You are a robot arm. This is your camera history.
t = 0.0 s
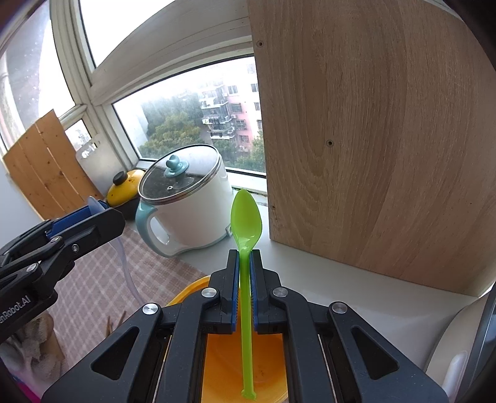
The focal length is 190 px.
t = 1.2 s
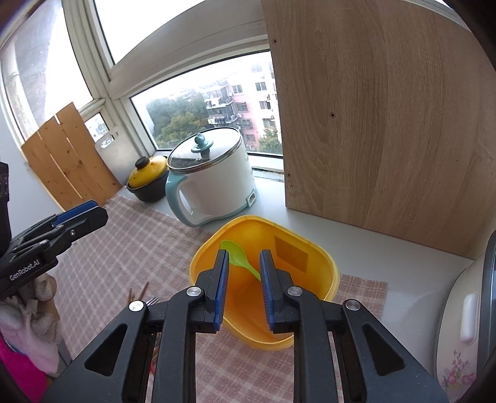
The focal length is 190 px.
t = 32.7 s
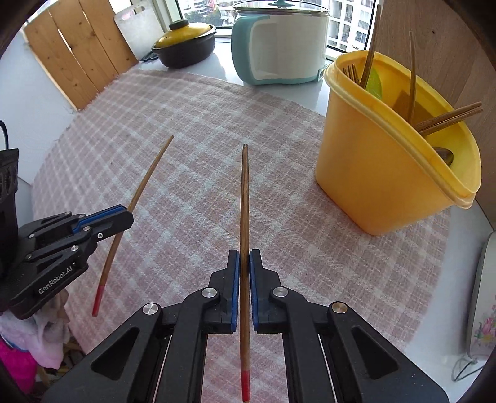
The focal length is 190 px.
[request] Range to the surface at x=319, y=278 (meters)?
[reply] Roughly 0.175 m
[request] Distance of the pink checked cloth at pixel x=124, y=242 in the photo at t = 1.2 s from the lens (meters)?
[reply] Roughly 0.458 m
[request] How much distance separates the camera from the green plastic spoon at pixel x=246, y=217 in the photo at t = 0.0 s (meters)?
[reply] Roughly 0.130 m
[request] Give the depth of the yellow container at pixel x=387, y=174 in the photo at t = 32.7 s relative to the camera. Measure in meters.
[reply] Roughly 0.101 m
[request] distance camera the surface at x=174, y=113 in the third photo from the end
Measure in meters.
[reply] Roughly 0.450 m
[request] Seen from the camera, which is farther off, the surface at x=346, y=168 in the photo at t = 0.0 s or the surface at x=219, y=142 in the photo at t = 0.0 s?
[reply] The surface at x=219, y=142 in the photo at t = 0.0 s
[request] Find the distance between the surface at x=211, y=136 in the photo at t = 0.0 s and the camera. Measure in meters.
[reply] Roughly 0.458 m
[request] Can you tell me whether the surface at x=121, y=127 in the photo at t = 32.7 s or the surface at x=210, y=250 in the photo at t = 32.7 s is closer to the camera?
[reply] The surface at x=210, y=250 in the photo at t = 32.7 s
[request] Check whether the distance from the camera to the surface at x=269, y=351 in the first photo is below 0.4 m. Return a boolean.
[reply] True
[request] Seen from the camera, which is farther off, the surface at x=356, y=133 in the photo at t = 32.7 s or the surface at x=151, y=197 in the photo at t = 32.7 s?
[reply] The surface at x=151, y=197 in the photo at t = 32.7 s
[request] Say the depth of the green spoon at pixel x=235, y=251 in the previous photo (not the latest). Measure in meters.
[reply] Roughly 0.235 m
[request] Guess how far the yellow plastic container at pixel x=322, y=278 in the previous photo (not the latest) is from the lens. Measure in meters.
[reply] Roughly 0.188 m
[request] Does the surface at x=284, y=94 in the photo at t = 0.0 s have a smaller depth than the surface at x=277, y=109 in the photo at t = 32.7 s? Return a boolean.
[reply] True
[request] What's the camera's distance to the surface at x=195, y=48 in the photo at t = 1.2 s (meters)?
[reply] Roughly 0.287 m
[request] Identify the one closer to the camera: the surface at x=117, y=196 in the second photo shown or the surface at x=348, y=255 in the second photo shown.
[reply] The surface at x=348, y=255 in the second photo shown
